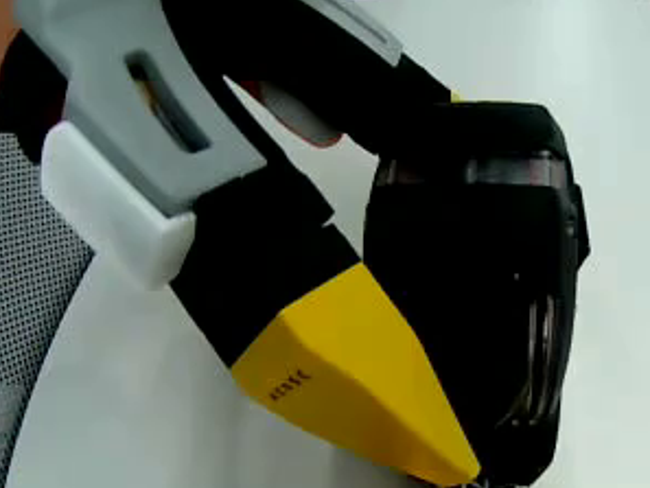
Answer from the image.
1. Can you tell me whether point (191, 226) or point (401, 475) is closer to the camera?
That's point (191, 226).
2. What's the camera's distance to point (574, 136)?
It's roughly 20.8 cm from the lens.
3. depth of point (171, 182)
It's about 6.9 cm away.
